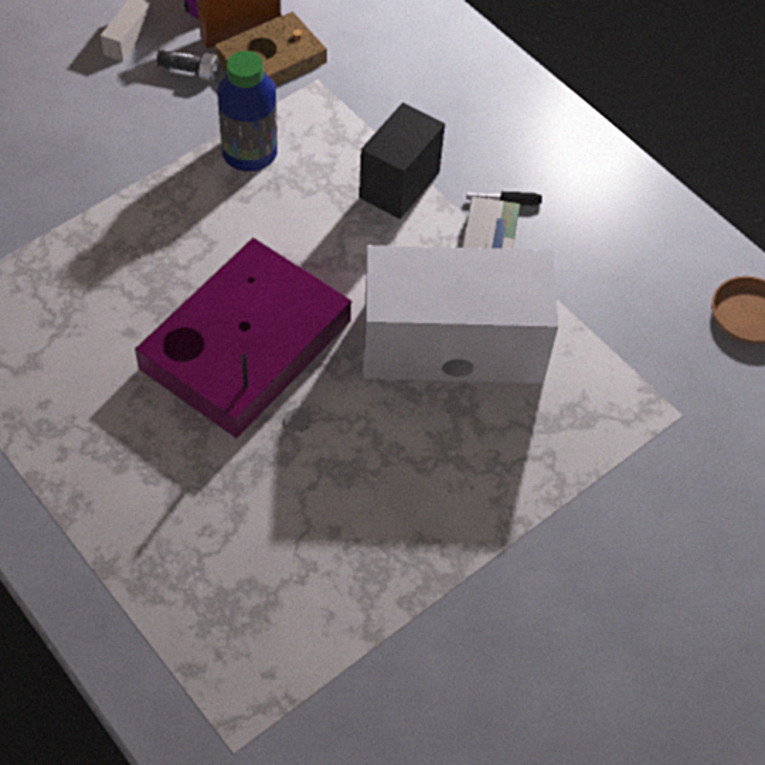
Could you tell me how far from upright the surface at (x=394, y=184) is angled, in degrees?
Around 0°.

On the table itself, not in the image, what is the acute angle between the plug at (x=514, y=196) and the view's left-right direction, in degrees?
Around 1°.

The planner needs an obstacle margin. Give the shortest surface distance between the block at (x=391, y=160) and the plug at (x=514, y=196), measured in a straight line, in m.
Around 0.03 m.

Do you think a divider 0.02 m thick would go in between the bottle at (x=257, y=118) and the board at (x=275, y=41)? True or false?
True.

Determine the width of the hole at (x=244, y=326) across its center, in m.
Around 0.01 m.

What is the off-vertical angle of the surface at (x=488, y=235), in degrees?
Around 90°.

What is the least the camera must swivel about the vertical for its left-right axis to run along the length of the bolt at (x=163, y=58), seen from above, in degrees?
Around 14°.

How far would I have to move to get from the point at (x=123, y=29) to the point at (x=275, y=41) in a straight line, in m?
Around 0.14 m.

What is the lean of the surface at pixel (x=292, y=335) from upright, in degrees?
Around 90°.

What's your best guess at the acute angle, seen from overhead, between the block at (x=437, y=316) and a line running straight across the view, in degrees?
Around 0°.

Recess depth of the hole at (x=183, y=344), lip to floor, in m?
Around 0.02 m.

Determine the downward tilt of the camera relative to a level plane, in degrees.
Around 57°.

